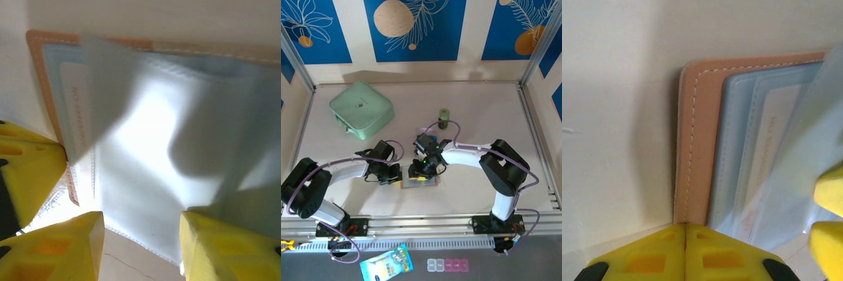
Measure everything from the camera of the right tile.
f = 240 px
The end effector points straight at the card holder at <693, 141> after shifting 2 millimeters to the right and 42 millimeters up.
